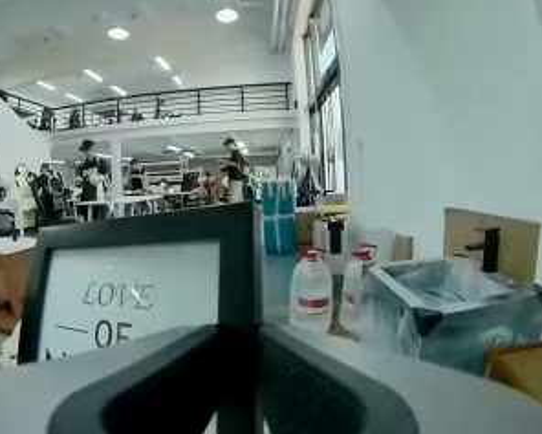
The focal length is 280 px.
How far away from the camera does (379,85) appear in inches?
80.53

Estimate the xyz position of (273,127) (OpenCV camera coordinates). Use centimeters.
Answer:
(9.6, -246.2, 733.4)

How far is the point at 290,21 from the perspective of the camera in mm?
5759

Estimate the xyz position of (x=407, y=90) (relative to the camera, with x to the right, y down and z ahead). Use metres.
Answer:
(0.918, -0.818, 1.639)

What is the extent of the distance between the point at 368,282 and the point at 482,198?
64.2cm

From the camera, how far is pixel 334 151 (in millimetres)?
4784

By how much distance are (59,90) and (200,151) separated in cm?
455.7

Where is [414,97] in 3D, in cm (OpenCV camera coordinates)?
(92.0, -73.3, 156.3)

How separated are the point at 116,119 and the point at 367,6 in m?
7.215

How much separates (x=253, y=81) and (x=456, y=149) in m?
6.849

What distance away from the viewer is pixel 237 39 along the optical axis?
260.03 inches

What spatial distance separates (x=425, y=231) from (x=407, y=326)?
1.010m

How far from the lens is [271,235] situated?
3368mm

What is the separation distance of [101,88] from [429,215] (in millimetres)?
8261

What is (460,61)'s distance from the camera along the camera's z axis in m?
1.080

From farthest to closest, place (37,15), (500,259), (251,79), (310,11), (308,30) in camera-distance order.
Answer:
(251,79) → (308,30) → (310,11) → (37,15) → (500,259)

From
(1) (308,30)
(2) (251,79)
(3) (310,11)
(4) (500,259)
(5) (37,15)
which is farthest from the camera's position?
(2) (251,79)

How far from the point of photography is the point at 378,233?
190.5 centimetres

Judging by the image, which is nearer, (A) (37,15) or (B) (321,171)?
(A) (37,15)

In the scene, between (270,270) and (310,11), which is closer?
(270,270)

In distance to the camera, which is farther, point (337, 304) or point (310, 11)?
point (310, 11)

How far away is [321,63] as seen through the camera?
215.30 inches

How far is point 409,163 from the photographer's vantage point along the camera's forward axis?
69.03 inches
